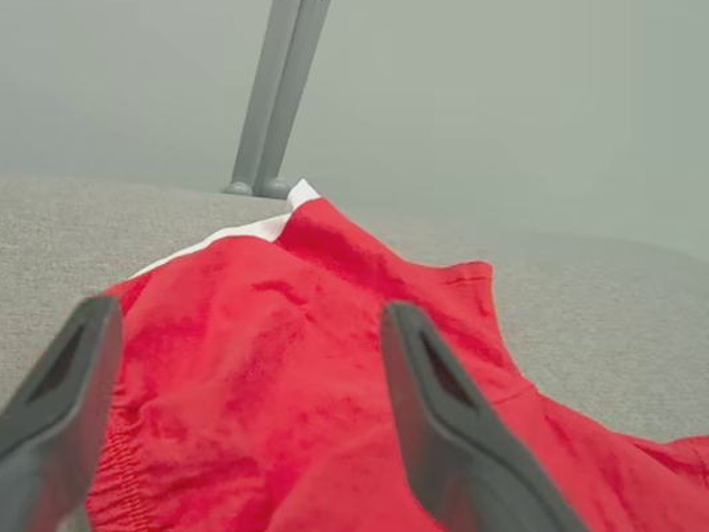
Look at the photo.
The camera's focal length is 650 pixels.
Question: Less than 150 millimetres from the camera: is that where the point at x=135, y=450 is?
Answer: no

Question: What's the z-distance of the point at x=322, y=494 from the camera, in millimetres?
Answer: 217 millimetres

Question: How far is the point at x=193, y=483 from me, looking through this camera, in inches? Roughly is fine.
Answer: 8 inches

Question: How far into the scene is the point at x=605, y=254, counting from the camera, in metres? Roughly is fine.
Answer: 0.61 metres

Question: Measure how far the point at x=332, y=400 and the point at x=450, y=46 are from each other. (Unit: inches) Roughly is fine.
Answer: 25 inches

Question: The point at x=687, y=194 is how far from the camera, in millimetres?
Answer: 1111 millimetres

